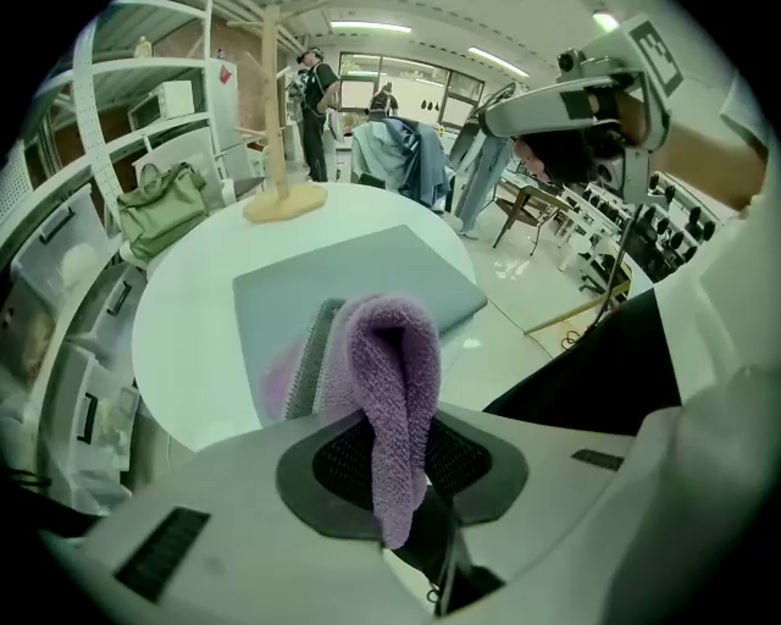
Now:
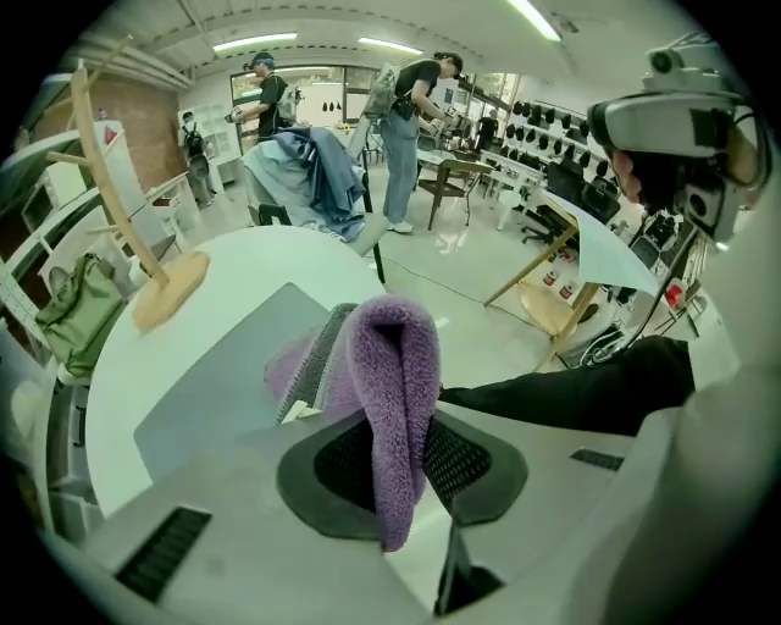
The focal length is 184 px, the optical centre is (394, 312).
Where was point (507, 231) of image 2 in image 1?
[567, 273]
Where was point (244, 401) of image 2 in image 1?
[363, 275]
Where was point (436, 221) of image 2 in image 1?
[502, 241]
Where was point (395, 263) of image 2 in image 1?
hidden
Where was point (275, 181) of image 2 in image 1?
[375, 159]
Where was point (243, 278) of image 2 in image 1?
[361, 214]
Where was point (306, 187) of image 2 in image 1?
[400, 172]
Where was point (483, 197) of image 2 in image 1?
[555, 234]
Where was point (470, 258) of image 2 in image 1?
[524, 286]
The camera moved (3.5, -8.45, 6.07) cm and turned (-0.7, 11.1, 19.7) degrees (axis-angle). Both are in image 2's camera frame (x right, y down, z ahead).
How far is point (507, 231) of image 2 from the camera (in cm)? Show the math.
Match in image 1: (567, 273)
Lens distortion: too large to triangulate
Depth by eye: about 194.2 cm
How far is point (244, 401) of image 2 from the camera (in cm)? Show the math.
Match in image 1: (363, 275)
Lens distortion: too large to triangulate
Depth by eye: about 10.4 cm
